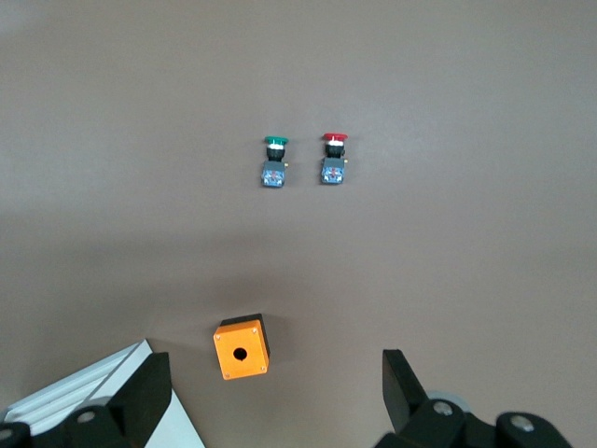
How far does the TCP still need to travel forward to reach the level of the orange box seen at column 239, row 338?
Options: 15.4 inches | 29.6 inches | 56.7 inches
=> 15.4 inches
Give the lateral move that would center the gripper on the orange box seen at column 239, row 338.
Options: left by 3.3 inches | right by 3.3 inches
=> left by 3.3 inches
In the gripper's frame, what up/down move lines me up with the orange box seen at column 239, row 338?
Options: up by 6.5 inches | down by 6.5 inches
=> down by 6.5 inches
